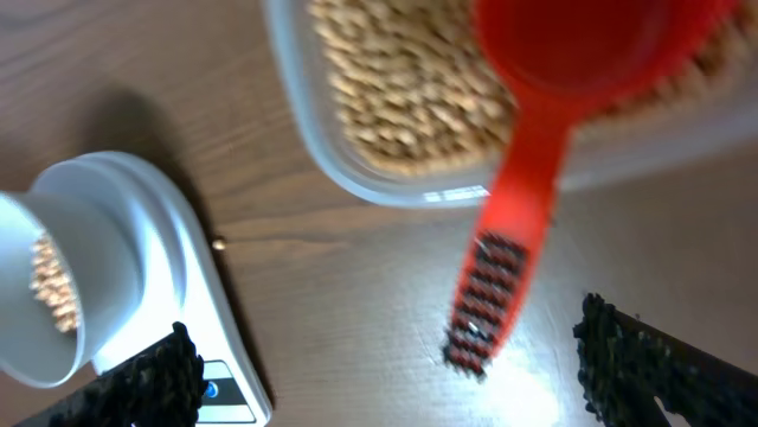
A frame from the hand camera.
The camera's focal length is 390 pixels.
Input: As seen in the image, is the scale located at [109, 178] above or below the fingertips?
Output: The scale located at [109, 178] appears above the fingertips in the image.
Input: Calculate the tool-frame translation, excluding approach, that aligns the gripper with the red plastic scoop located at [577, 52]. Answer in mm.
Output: Move the gripper 65mm right and 67mm up.
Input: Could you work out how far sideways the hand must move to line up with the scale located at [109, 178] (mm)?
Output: Close to 167mm left.
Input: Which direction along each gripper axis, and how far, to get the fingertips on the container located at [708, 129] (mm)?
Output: You'd move 95mm right, 47mm up and 37mm forward.
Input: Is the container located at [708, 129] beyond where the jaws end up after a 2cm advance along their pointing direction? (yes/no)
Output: Yes
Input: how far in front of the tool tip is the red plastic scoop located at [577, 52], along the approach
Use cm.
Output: About 6.2cm, forward only.
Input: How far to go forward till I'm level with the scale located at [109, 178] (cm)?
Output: 15.2cm in the pointing direction.
